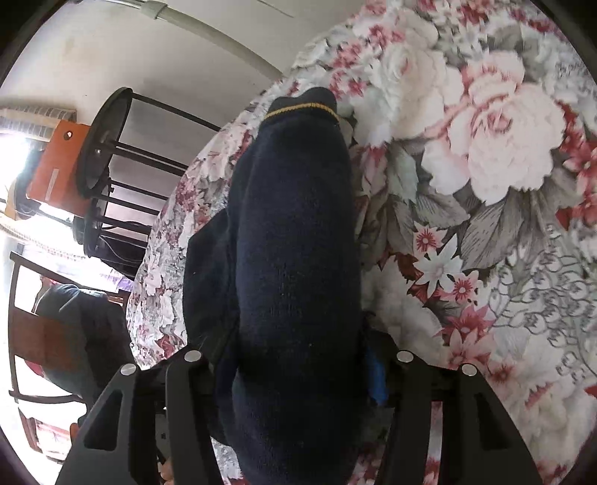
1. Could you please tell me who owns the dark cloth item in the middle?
The photo can't show that.
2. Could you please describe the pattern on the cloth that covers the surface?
It has a floral print with large pink and white blooms, small red flowers and grey leaves.
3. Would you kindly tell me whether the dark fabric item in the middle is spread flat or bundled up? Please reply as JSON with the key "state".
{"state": "bundled up"}
4. From the spot at pixel [443, 333], how far is the navy garment near [294, 238]? Use centimeters. No need to be exact.
Around 9 cm
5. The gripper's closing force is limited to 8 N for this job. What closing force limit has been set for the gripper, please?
8 N
6. Please tell me whether the navy garment near [294, 238] or the spot at pixel [368, 63] is farther from the camera.
The spot at pixel [368, 63]
